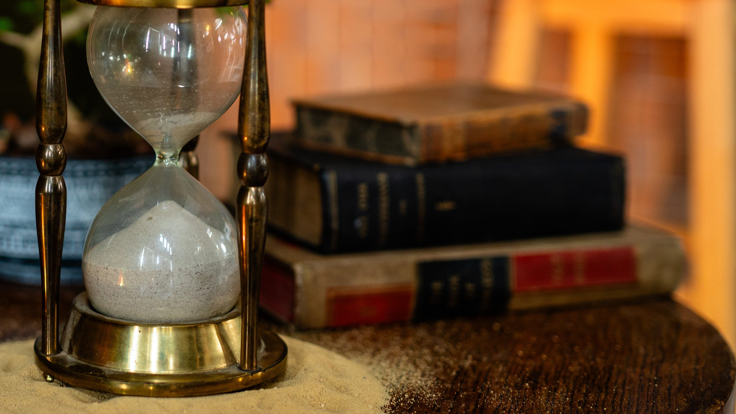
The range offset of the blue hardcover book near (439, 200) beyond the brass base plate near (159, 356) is 7 inches.
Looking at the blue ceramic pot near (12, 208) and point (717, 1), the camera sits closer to the blue ceramic pot near (12, 208).
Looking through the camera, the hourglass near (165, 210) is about 33 inches away.
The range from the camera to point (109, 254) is 33 inches.
